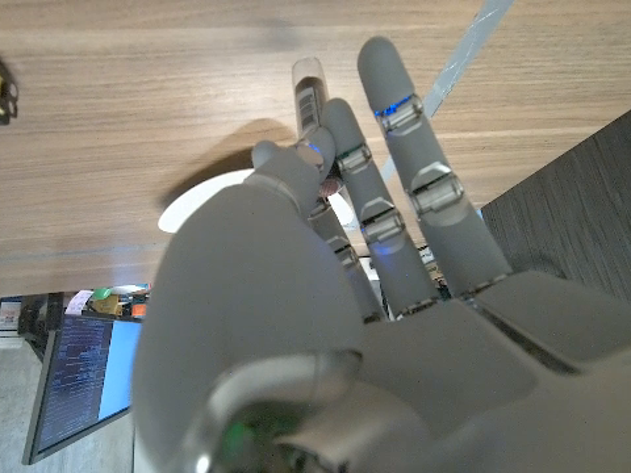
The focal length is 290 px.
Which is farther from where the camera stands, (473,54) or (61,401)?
(61,401)

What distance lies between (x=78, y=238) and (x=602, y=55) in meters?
0.61

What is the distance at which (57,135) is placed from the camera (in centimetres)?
22.9

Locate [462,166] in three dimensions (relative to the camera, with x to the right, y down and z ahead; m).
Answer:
(0.178, -0.078, 0.375)

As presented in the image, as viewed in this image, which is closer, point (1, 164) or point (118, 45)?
point (118, 45)

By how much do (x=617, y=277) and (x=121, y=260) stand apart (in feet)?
4.61

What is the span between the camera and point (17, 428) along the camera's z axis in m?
1.10

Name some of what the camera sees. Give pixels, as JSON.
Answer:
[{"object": "lipstick", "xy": [306, 95]}, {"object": "plate", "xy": [182, 208]}]

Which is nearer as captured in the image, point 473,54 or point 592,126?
point 473,54

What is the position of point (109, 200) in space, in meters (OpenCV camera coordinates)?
(-0.243, -0.039, 0.329)

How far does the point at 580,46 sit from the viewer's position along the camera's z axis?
23.2cm

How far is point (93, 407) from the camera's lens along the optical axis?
94.6 cm

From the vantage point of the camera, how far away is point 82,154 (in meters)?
0.25

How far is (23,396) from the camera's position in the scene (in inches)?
44.95

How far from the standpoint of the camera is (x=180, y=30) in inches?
6.79

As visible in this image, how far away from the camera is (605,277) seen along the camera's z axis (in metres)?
1.01

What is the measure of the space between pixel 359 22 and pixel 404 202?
297mm

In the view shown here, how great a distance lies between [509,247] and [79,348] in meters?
1.57
